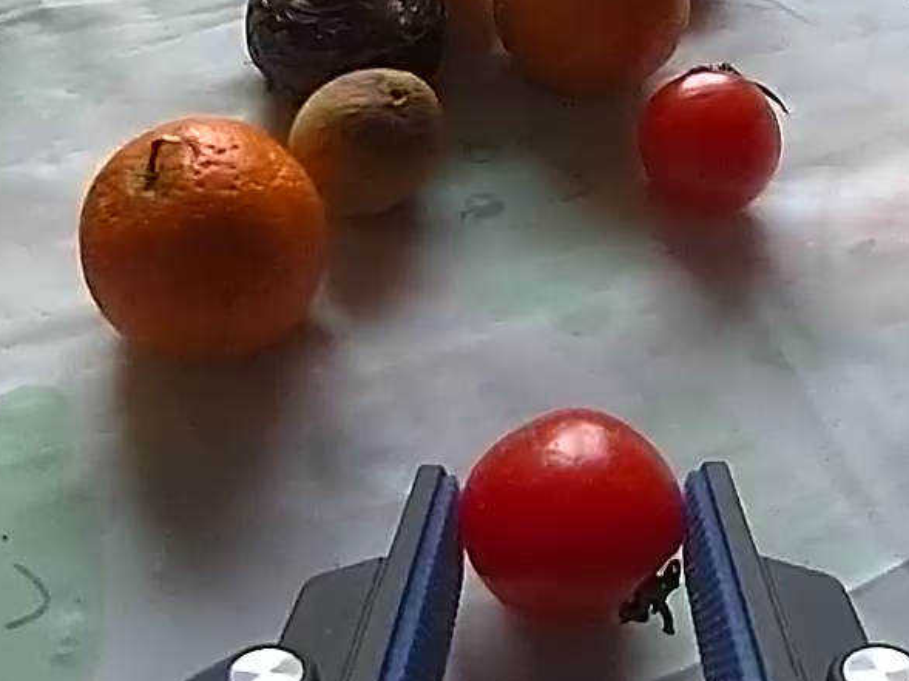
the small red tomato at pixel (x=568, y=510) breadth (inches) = 1.0
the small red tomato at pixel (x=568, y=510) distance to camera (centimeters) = 11.1
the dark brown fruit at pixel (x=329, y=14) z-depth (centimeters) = 17.2
